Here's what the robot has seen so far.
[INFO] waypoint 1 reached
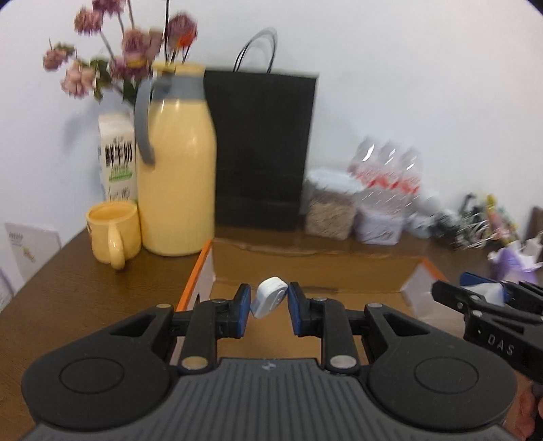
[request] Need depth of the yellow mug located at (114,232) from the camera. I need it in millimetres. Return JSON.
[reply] {"estimate_mm": 322}
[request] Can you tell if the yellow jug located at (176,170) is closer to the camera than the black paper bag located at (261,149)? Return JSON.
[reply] {"estimate": true}
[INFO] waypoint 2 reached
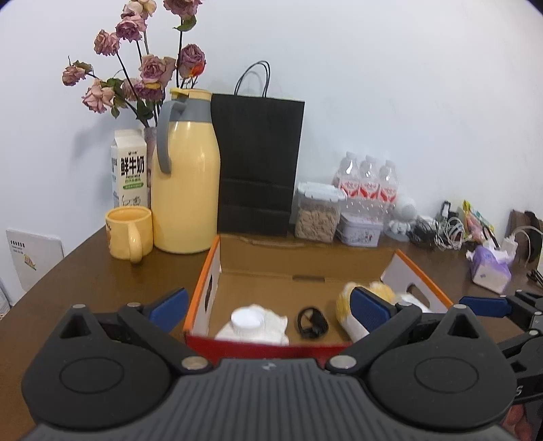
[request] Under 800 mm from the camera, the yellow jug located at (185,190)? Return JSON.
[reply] {"estimate": true}
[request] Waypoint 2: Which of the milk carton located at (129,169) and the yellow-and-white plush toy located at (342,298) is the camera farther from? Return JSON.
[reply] {"estimate": "milk carton"}
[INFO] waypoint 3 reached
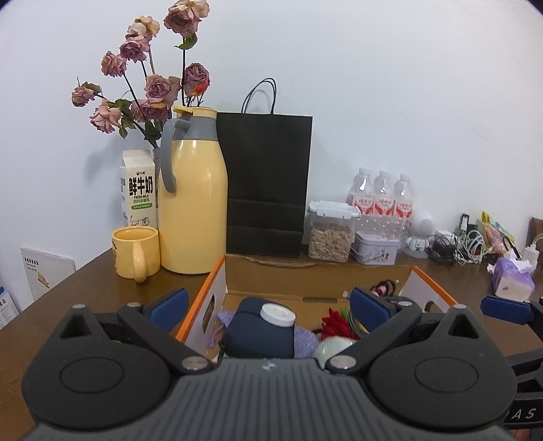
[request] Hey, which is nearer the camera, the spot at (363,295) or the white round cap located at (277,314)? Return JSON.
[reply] {"estimate": "spot at (363,295)"}
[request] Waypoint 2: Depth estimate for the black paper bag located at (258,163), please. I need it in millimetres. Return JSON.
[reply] {"estimate_mm": 570}
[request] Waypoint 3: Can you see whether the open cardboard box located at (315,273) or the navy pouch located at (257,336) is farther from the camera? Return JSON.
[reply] {"estimate": "open cardboard box"}
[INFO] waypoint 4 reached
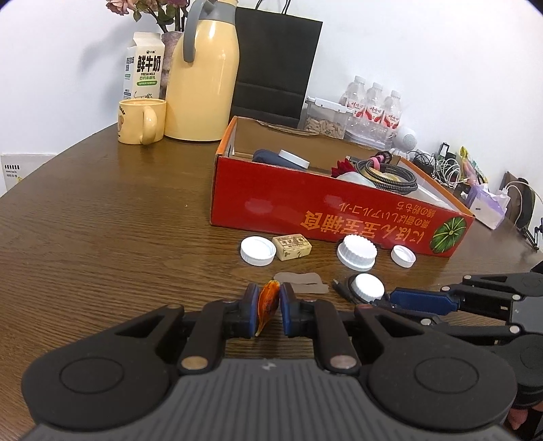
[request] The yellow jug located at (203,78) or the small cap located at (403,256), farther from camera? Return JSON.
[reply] {"estimate": "yellow jug"}
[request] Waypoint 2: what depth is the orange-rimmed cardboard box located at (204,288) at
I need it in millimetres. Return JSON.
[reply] {"estimate_mm": 280}
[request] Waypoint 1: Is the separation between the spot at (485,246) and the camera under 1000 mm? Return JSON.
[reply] {"estimate": true}
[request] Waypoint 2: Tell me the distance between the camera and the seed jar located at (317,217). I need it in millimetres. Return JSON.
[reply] {"estimate_mm": 596}
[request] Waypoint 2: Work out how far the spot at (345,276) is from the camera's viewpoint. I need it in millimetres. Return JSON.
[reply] {"estimate_mm": 448}
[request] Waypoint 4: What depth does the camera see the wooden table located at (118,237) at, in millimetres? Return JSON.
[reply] {"estimate_mm": 199}
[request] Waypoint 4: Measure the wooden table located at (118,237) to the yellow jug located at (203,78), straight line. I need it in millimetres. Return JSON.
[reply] {"estimate_mm": 346}
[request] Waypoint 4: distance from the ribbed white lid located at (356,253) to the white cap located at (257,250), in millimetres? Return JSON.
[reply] {"estimate_mm": 93}
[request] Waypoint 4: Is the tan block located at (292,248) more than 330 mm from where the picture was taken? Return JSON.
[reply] {"estimate": false}
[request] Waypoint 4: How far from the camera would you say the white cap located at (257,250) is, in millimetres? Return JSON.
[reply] {"estimate_mm": 213}
